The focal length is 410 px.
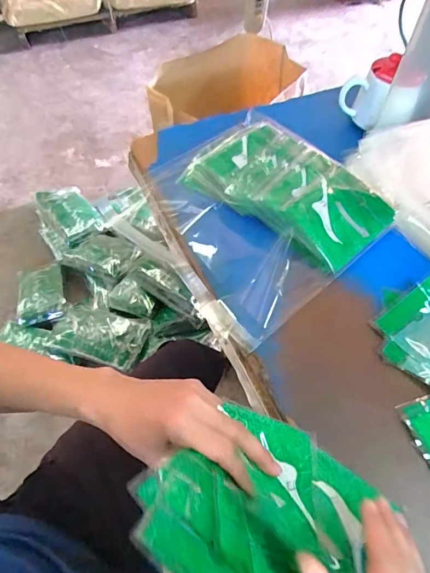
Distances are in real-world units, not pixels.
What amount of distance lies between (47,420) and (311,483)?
38.46 inches

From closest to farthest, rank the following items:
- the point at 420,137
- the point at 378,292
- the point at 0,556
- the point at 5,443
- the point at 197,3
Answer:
the point at 0,556
the point at 378,292
the point at 420,137
the point at 5,443
the point at 197,3

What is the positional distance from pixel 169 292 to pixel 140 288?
0.100m

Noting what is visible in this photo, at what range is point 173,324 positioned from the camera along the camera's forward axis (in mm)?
1208

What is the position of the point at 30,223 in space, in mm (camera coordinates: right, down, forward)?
(-699, -239, 1539)

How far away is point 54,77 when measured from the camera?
2000 millimetres

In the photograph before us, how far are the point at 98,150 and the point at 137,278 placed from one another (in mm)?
919

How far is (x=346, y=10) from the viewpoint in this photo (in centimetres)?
229.3

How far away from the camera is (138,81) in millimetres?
2210

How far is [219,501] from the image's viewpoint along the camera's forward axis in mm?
296

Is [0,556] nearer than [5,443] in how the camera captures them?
Yes

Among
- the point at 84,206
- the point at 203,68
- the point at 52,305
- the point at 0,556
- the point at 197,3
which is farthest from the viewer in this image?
the point at 197,3

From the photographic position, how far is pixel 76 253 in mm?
1329

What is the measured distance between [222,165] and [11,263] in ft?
3.732

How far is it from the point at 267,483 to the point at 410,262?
32.7cm

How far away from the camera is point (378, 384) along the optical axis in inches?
17.07

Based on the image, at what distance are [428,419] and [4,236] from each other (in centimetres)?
151.2

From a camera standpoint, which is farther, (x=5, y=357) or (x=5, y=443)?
(x=5, y=443)

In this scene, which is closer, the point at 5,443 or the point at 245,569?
the point at 245,569

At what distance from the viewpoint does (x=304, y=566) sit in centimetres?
26.5

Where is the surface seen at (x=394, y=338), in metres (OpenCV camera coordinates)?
(0.202, 0.058, 0.458)

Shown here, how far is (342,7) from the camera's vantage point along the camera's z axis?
2287mm

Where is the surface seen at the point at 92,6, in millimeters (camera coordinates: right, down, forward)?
(-639, -1456, 2114)
